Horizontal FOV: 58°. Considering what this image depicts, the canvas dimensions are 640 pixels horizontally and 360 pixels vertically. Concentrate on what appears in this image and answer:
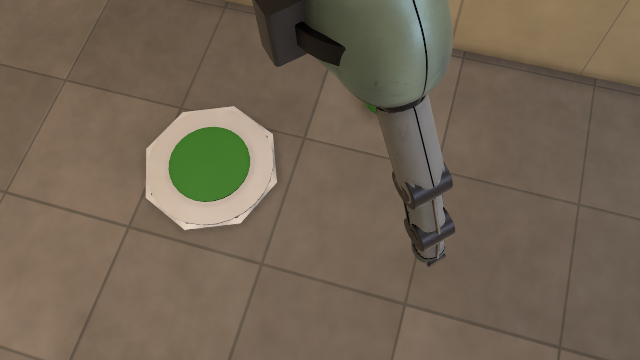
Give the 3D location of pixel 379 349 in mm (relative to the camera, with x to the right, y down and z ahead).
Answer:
(114, 326, 1114)

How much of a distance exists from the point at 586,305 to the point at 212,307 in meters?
0.735

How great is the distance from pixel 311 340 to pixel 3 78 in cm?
97.4

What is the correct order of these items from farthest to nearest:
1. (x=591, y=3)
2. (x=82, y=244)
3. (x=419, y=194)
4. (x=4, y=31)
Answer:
1. (x=4, y=31)
2. (x=82, y=244)
3. (x=591, y=3)
4. (x=419, y=194)

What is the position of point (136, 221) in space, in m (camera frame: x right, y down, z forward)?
(-0.393, 0.089, 1.241)

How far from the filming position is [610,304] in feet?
3.697

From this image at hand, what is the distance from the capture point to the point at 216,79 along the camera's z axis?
1.373m

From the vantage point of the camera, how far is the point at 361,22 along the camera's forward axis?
0.626ft

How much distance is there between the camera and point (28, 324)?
1.164m

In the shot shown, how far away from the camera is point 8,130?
1.344 metres

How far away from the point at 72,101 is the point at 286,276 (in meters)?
0.669

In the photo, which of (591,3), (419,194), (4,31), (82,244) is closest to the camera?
(419,194)

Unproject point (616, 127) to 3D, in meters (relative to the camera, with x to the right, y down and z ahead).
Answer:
(0.652, -0.116, 1.275)

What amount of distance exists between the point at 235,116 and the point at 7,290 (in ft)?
1.962

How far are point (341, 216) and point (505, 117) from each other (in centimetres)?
43.5

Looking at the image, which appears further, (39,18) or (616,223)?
(39,18)

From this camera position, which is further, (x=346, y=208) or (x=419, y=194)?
(x=346, y=208)

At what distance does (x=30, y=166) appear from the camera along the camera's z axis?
130.5 cm

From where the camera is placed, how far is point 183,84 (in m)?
1.372

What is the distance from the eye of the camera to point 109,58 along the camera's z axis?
4.629 feet

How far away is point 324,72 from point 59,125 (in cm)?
62.8

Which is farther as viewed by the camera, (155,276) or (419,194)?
(155,276)

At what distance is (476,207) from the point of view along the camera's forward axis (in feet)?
3.995
